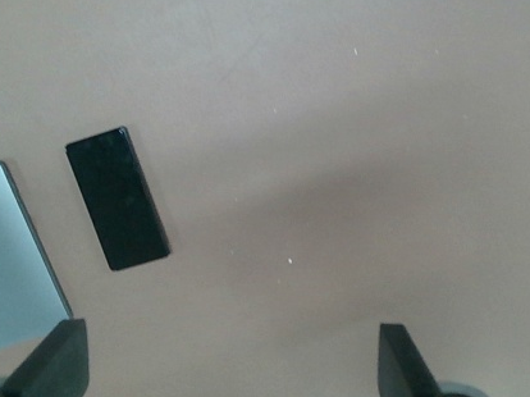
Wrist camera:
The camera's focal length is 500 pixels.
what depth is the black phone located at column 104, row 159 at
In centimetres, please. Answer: 55.0 cm.
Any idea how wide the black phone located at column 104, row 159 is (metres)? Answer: 0.073 m.
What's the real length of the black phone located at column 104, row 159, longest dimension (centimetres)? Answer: 15.5 cm.
